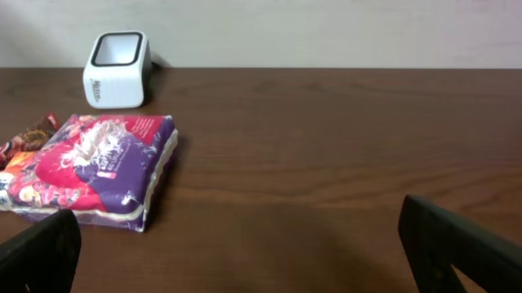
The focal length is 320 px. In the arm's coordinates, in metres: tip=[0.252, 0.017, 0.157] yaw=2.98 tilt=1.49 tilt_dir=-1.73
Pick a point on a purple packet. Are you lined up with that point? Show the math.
Purple packet: at (102, 170)
Spot straight below the gripper: below the image
Gap right in the image ≈ -0.118 m
Gap up in the image ≈ 0.154 m
Image right, in the arm's axes = (cos(yaw), sin(yaw)) = (cos(2.98), sin(2.98)) = (-0.987, 0.161)
Image up, in the arm's axes = (-sin(yaw), cos(yaw)) = (-0.161, -0.987)
Move = gap right × image right + gap up × image up = -0.118 × (-0.987, 0.161) + 0.154 × (-0.161, -0.987) = (0.092, -0.171) m
Goal = tip + move = (0.252, 0.017) + (0.092, -0.171) = (0.344, -0.154) m
Length of the move = √(0.092² + (-0.171)²) = 0.194 m
Lined up (within 0.02 m)? 0.194 ≥ 0.02, so no
